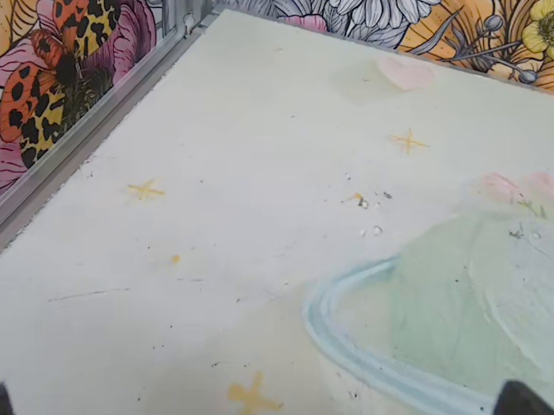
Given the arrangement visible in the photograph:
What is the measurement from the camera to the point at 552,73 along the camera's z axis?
468 millimetres

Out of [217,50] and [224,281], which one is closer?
[224,281]

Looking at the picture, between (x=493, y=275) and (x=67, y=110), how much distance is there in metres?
0.34

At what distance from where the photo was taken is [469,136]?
388 mm

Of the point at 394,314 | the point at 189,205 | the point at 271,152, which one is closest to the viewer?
the point at 394,314

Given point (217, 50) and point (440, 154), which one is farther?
point (217, 50)

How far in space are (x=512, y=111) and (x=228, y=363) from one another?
0.32 meters

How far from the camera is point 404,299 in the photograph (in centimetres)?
28.1

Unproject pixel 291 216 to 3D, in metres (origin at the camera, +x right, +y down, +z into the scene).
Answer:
(0.008, 0.004, 0.313)

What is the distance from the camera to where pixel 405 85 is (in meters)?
0.43

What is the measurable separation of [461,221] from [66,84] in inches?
12.42

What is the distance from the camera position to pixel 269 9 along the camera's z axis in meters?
0.52

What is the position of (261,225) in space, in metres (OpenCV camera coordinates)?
(-0.010, 0.009, 0.305)

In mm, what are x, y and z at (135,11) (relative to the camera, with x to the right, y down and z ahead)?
(-138, -179, 449)

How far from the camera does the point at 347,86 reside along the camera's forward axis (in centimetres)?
41.9

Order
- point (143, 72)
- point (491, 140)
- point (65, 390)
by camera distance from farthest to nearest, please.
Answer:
point (143, 72) → point (491, 140) → point (65, 390)

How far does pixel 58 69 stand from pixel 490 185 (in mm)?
335

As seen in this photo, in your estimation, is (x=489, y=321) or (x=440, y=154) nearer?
(x=489, y=321)

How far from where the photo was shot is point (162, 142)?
34.4cm

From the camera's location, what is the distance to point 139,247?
283mm

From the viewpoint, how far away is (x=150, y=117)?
0.36 metres

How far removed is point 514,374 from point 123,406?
189 mm

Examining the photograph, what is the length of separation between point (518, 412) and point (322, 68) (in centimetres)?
36.9
